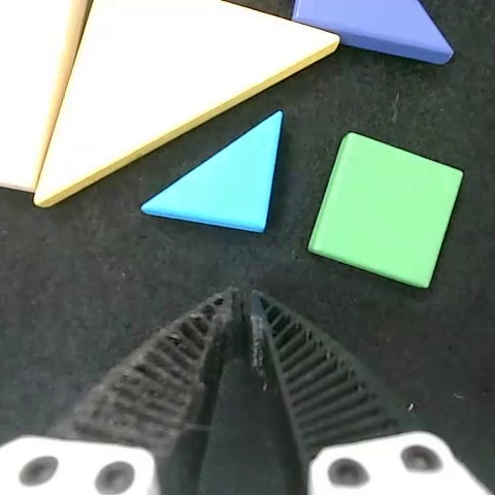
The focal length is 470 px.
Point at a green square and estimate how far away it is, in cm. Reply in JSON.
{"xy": [385, 207], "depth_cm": 13.0}
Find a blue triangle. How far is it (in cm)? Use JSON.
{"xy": [228, 187], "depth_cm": 12.8}
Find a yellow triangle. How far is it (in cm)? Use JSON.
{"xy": [171, 71], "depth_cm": 13.2}
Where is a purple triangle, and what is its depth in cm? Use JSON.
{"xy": [372, 24], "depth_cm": 13.6}
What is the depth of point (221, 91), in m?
0.132
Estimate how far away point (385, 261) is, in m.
0.129
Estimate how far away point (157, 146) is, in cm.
13.4
